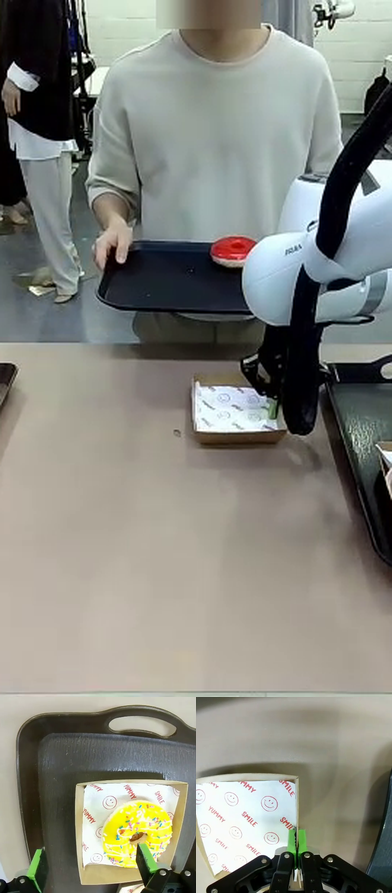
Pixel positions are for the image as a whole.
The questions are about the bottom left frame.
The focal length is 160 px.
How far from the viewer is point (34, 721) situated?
0.166m

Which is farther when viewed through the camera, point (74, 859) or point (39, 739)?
point (74, 859)

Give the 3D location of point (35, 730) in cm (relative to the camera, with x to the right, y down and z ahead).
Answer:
(-7.3, -7.6, 17.4)

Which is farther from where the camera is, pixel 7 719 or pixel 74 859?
pixel 74 859

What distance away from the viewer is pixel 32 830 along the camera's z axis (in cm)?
20.2

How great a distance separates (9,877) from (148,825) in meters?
0.249

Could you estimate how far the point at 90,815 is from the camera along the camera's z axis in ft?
0.669

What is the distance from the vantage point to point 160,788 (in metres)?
0.195

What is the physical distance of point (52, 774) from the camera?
0.200 meters

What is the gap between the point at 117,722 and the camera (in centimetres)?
19.0

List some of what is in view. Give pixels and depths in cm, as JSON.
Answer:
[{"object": "yellow donut", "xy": [139, 833], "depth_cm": 19.4}]

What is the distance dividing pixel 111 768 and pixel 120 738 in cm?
4.0

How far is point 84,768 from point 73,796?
3.9 cm

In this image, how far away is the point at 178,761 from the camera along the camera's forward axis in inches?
8.32

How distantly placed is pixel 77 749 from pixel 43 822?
109 millimetres

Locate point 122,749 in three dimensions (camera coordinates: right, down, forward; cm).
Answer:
(3.1, -5.7, 20.1)

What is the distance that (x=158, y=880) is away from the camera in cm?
8.2
